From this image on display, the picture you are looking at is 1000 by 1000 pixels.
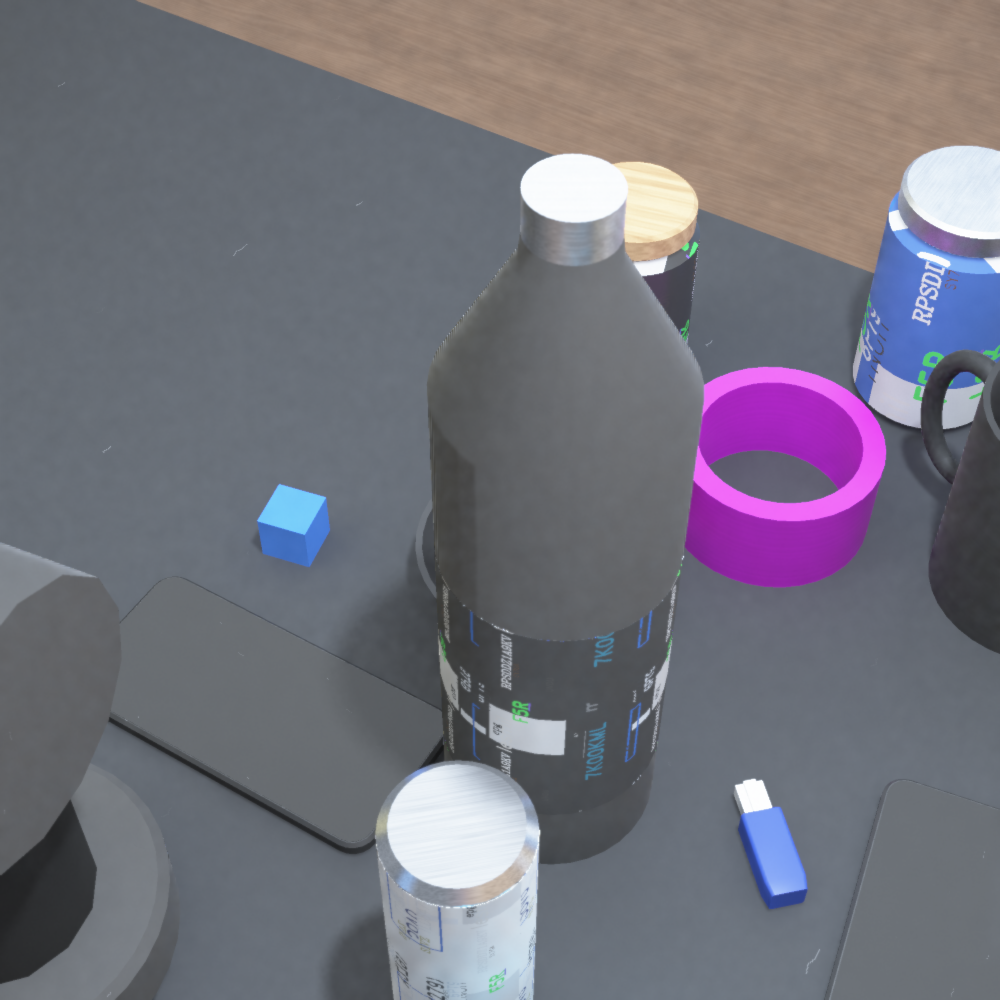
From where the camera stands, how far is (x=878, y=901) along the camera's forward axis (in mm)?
648

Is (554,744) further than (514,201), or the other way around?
(514,201)

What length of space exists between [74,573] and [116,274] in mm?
438

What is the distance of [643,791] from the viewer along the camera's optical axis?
2.181 feet

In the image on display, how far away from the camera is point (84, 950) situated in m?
0.606

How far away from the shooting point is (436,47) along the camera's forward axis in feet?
7.529

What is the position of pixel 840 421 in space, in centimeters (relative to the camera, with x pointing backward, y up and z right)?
(-77.5, 3.7, 16.1)

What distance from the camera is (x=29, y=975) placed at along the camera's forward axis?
0.599 meters

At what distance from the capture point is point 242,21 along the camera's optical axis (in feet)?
7.665

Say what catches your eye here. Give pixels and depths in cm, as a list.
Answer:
- mug (969,503): 70.2 cm
- bottle (562,512): 49.9 cm

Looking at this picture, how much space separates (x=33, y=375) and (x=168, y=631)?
0.194m

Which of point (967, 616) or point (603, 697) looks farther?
point (967, 616)

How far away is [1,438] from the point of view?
0.821 metres

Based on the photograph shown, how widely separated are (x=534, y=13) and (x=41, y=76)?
1.437 metres

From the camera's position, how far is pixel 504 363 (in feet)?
1.588

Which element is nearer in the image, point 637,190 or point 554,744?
point 554,744

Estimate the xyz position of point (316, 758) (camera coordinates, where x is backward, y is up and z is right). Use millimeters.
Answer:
(-690, -109, -77)
